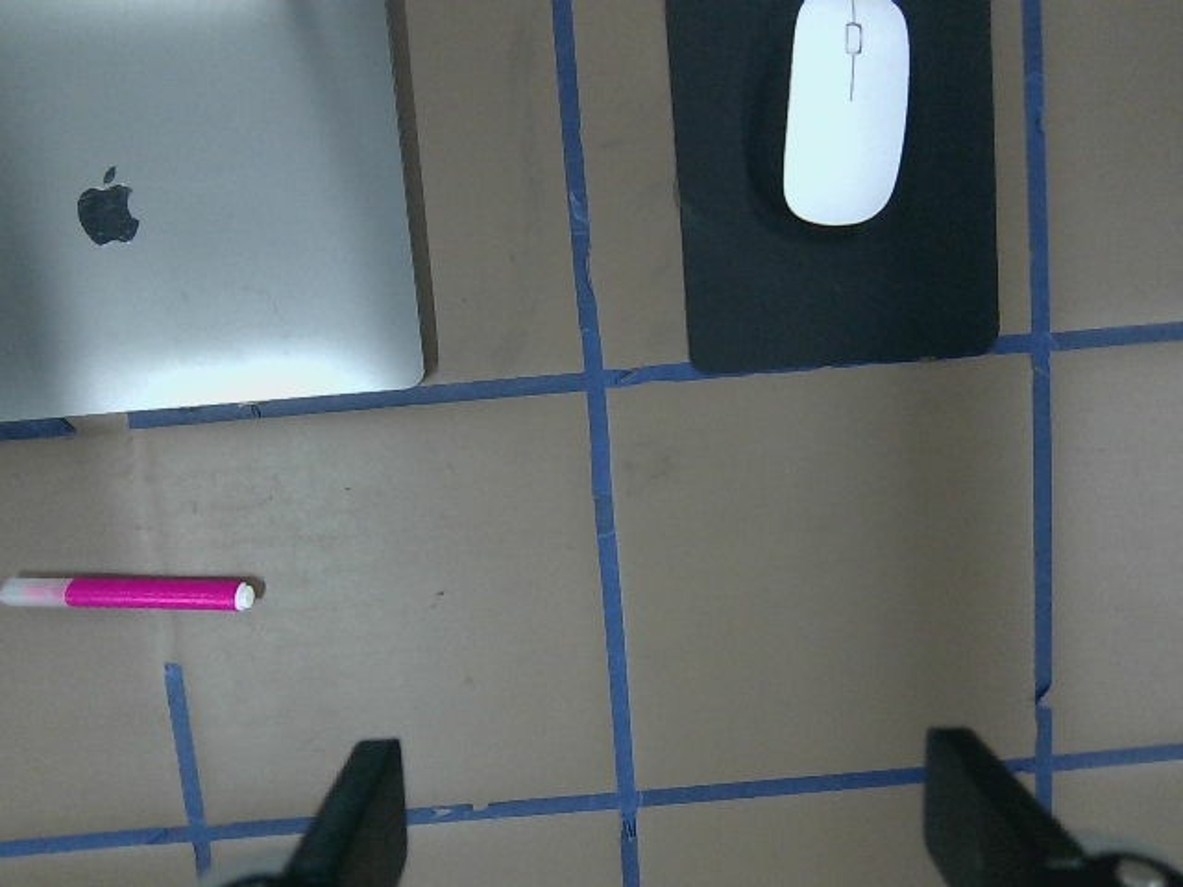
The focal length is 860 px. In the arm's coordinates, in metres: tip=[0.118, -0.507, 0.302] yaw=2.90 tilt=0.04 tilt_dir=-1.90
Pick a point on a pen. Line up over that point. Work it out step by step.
Pen: pixel (128, 595)
Where the gripper would land: (617, 511)
Gap right in the picture ≈ -0.264 m
Gap up in the picture ≈ -0.037 m
Picture right, in the arm's axes = (cos(yaw), sin(yaw)) = (cos(2.90), sin(2.90)) = (-0.971, 0.239)
Picture up, in the arm's axes = (-sin(yaw), cos(yaw)) = (-0.239, -0.971)
Move = gap right × picture right + gap up × picture up = -0.264 × (-0.971, 0.239) + (-0.037) × (-0.239, -0.971) = (0.265, -0.027) m
Goal = tip + move = (0.118, -0.507) + (0.265, -0.027) = (0.383, -0.534) m
Length of the move = √(0.265² + (-0.027)²) = 0.266 m
Lined up before moving (within 0.02 m)? 0.266 ≥ 0.02, so no
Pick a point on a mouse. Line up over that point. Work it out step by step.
Mouse: pixel (849, 108)
Where the gripper would land: (617, 511)
Gap right in the picture ≈ 0.118 m
Gap up in the picture ≈ 0.202 m
Picture right, in the arm's axes = (cos(yaw), sin(yaw)) = (cos(2.90), sin(2.90)) = (-0.971, 0.239)
Picture up, in the arm's axes = (-sin(yaw), cos(yaw)) = (-0.239, -0.971)
Move = gap right × picture right + gap up × picture up = 0.118 × (-0.971, 0.239) + 0.202 × (-0.239, -0.971) = (-0.163, -0.168) m
Goal = tip + move = (0.118, -0.507) + (-0.163, -0.168) = (-0.045, -0.675) m
Length of the move = √((-0.163)² + (-0.168)²) = 0.234 m
Lined up before moving (within 0.02 m)? 0.234 ≥ 0.02, so no
